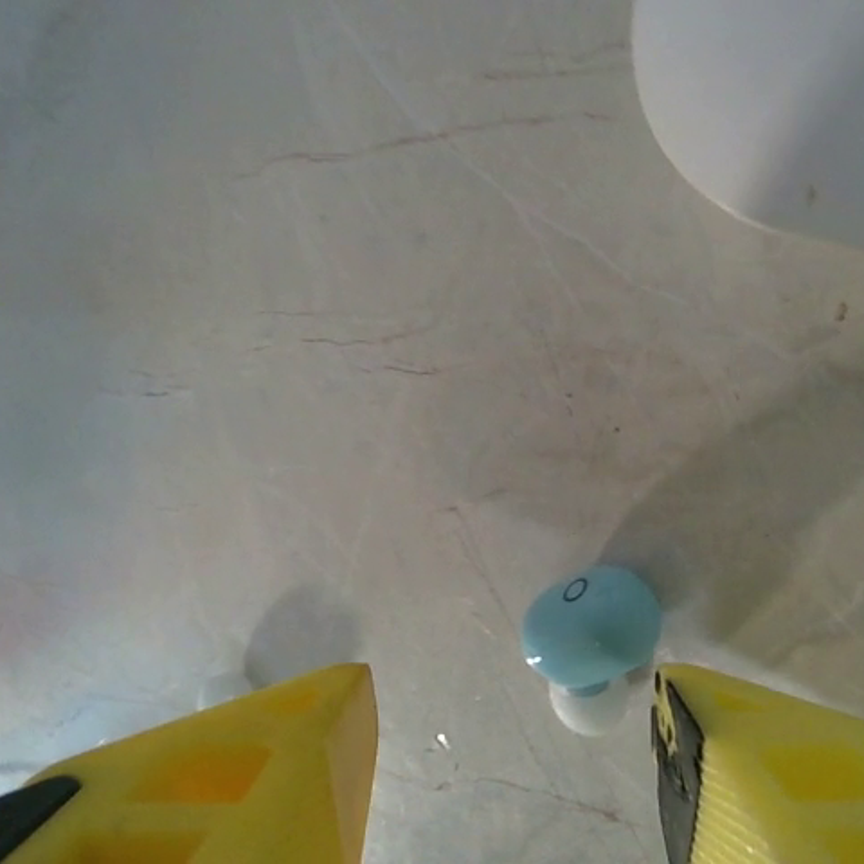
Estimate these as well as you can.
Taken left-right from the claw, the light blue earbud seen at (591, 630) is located 1.1 cm right.
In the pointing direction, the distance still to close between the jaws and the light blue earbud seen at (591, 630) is 0.8 cm.
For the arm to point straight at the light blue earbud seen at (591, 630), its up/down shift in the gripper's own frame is 0.5 cm up.
